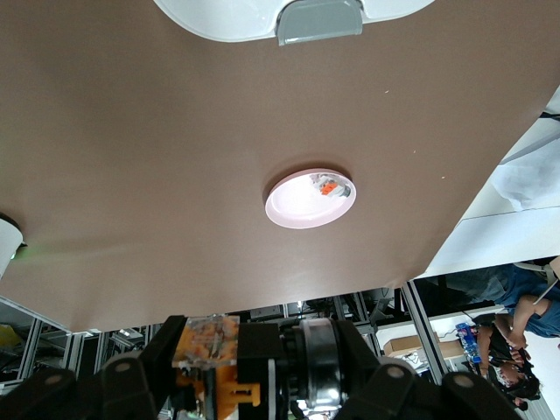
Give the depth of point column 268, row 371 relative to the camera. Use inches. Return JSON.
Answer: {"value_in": 4.7}
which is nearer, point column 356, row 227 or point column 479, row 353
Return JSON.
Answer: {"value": "point column 356, row 227"}
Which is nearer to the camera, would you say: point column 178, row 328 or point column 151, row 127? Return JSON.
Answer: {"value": "point column 178, row 328"}
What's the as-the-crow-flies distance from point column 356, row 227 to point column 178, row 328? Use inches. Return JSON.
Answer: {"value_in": 27.4}
